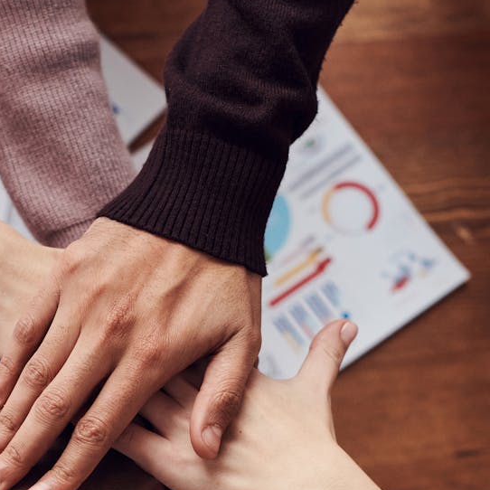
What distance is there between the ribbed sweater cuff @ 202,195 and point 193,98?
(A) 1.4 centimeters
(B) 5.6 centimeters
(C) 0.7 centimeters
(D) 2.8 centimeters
B
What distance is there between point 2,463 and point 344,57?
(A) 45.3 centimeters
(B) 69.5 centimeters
A
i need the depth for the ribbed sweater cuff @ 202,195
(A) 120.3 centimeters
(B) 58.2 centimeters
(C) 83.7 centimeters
C
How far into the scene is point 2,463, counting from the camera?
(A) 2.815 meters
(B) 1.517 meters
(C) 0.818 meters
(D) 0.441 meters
C
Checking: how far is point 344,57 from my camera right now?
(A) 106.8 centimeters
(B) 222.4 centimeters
A
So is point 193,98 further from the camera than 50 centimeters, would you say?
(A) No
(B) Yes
B
